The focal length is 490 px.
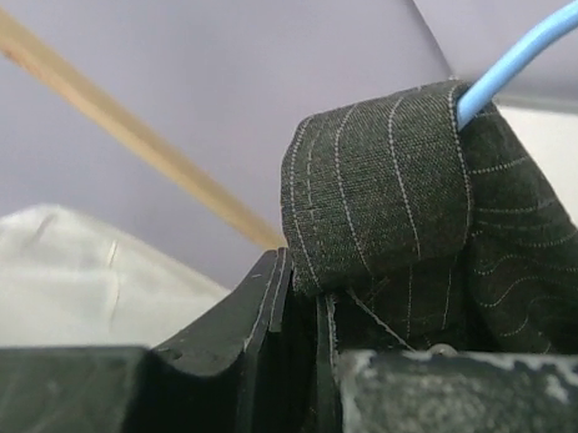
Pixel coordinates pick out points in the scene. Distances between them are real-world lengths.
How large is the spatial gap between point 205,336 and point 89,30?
1.615ft

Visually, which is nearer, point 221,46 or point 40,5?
point 40,5

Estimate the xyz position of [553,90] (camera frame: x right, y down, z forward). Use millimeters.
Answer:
(398, -190, 703)

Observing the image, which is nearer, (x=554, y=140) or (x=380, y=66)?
(x=554, y=140)

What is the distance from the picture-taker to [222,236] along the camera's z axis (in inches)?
25.59

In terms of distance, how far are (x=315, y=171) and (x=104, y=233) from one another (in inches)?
14.88

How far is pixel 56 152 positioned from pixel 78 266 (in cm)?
18.3

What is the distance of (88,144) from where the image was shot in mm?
521

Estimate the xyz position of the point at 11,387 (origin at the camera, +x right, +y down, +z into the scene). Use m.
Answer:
(-0.019, 0.012, 0.034)

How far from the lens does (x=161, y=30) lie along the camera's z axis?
21.02 inches

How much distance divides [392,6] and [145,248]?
1.711 feet

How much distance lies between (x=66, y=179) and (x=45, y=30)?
0.145 metres

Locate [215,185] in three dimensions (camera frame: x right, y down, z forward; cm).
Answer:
(-6.3, -2.7, 42.9)

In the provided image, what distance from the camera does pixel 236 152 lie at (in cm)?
62.9

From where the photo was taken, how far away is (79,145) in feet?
1.695

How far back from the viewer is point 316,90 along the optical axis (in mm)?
677

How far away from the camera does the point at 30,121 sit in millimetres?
485

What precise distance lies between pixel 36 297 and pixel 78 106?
13.4 centimetres

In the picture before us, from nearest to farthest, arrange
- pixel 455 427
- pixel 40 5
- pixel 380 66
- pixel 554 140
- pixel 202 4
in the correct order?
pixel 455 427, pixel 40 5, pixel 202 4, pixel 554 140, pixel 380 66

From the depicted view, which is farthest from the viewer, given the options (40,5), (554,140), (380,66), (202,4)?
(380,66)

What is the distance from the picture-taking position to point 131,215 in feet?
1.869

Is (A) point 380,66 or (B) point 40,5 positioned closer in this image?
(B) point 40,5

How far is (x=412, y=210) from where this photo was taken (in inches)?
3.77
